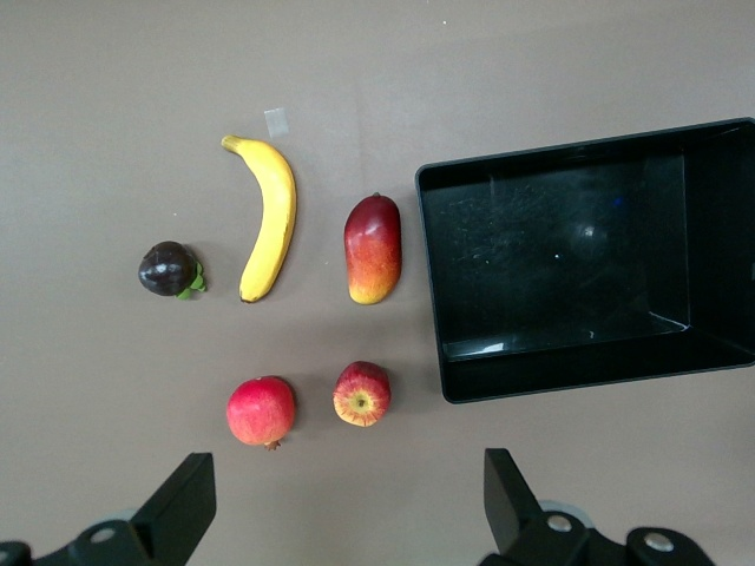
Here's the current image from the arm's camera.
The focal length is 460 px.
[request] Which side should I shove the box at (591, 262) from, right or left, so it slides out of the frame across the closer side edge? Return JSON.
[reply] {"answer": "left"}
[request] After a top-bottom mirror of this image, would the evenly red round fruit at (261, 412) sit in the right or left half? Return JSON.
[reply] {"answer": "left"}
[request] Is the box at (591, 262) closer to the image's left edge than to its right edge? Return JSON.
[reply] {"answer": "no"}
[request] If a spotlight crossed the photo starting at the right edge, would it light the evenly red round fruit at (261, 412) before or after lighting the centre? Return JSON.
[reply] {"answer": "after"}
